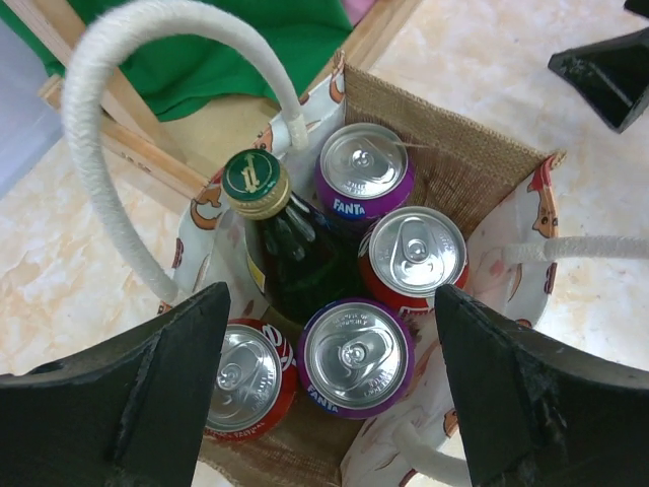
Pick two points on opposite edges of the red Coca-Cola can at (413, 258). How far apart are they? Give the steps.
Physical size ≈ 6.2 cm
Edge pixels: (369, 291), (457, 228)
Apparent size = √((457 − 369)² + (291 − 228)²) = 108 px
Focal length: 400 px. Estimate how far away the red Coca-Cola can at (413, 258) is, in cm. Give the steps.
Depth = focal length × physical size / apparent size = 400 × 6.2 / 108 = 23.0 cm
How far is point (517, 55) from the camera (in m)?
0.41
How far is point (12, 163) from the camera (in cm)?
40.8
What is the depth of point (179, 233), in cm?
19.7
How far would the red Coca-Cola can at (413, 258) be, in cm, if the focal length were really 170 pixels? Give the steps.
Depth = focal length × physical size / apparent size = 170 × 6.2 / 108 = 9.8 cm
